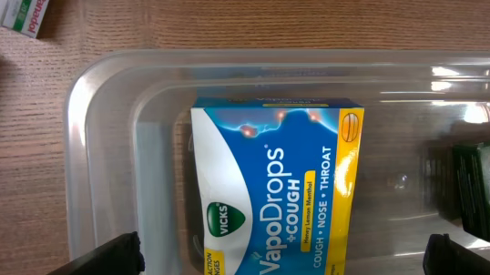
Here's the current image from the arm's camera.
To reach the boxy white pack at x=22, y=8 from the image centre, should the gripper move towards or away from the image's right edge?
away from
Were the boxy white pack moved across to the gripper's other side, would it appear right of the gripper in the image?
yes
